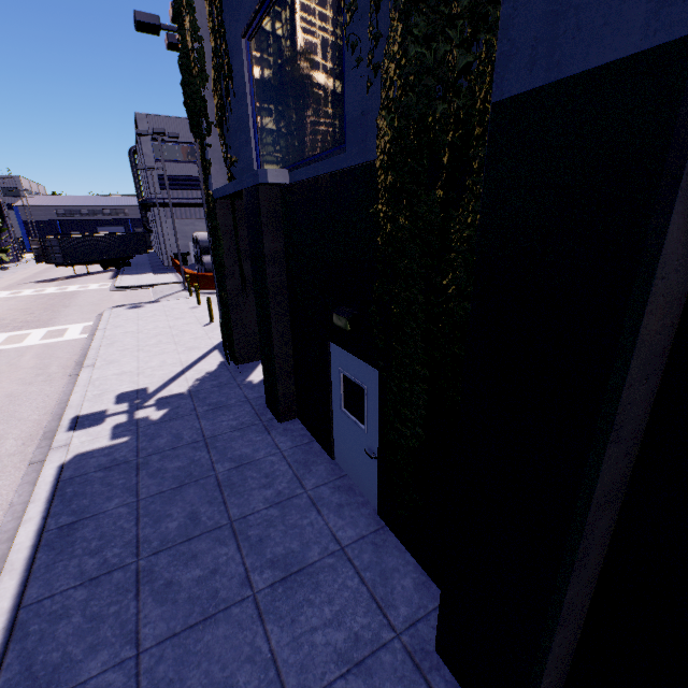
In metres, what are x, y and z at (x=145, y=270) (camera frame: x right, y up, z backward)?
(-20.36, 7.56, -35.31)

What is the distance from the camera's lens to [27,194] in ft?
257

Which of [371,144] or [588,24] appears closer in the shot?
[588,24]

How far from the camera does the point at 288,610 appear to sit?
13.3 ft

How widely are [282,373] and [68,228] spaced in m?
88.8

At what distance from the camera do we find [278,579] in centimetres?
441

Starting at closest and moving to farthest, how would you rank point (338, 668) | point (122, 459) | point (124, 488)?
point (338, 668) < point (124, 488) < point (122, 459)

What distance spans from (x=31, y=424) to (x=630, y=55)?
39.0 feet

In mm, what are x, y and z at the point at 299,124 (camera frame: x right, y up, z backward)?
(-714, 3520, -5508)

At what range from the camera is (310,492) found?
5812mm

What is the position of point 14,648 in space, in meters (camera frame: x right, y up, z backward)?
(-3.59, -3.32, -3.75)

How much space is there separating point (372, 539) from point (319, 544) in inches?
29.8

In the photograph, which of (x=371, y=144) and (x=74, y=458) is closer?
(x=371, y=144)

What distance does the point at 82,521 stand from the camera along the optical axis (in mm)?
5344

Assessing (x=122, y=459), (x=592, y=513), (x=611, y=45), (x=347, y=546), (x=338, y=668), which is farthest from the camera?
(x=122, y=459)

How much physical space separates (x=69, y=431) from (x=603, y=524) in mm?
9550

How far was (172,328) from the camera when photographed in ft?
50.1

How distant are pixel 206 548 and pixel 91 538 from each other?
5.86 ft

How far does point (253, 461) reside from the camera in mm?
6605

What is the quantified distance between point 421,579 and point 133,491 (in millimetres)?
4887

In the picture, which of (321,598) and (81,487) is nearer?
(321,598)

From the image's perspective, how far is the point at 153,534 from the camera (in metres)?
5.09

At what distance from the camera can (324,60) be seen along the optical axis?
4.56 meters
